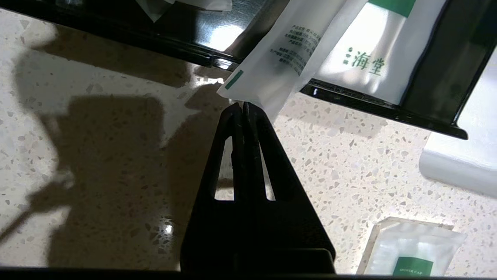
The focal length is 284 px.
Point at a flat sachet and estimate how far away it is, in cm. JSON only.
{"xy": [412, 250], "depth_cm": 20.5}
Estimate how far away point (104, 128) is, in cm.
16.2
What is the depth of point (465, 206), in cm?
21.3
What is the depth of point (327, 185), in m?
0.192
